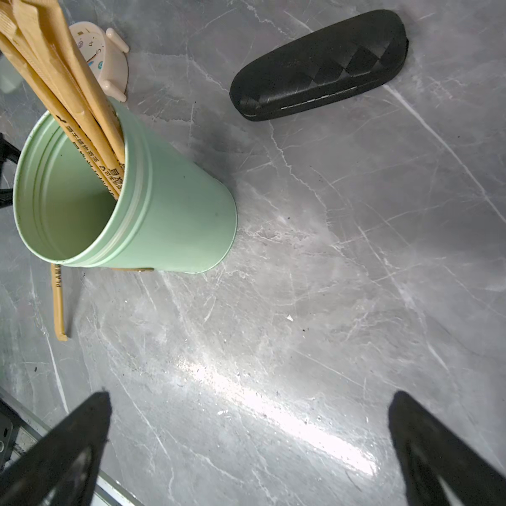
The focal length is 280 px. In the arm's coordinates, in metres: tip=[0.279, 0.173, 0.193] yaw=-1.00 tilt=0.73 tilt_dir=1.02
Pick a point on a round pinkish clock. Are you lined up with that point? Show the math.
Round pinkish clock: pixel (104, 52)
Where the gripper would land, going straight down: (313, 341)
Offset right in the image ≈ -0.241 m
Offset up in the image ≈ 0.324 m
Image right, in the arm's axes = (cos(yaw), sin(yaw)) = (cos(-1.00), sin(-1.00)) = (0.540, -0.841)
Image up, in the arm's axes = (-sin(yaw), cos(yaw)) = (0.841, 0.540)
Move = offset right * image right + offset up * image up = -0.241 * (0.540, -0.841) + 0.324 * (0.841, 0.540) = (0.142, 0.378) m
Target = tip + move = (0.279, 0.173) + (0.142, 0.378) = (0.421, 0.551) m
Length of the move = sqrt(0.142^2 + 0.378^2) = 0.404 m
Lined up (within 0.02 m)? 0.404 >= 0.02, so no
